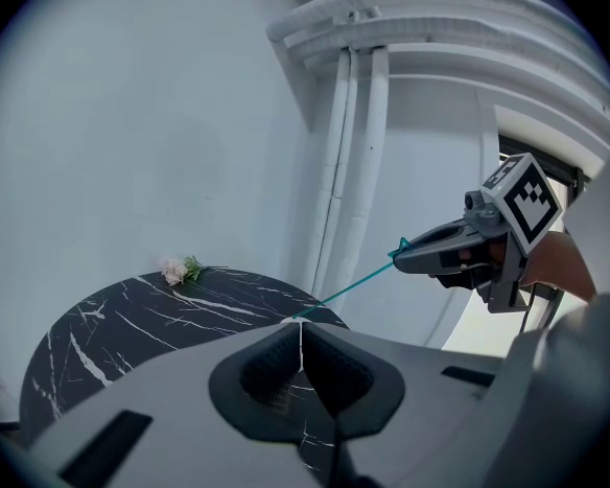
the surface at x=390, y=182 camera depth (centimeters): 82.1
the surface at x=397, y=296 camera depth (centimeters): 85.1
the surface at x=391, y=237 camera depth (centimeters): 85.2
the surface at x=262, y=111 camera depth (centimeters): 69.9
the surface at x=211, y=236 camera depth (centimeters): 67.9
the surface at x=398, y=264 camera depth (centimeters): 17.7
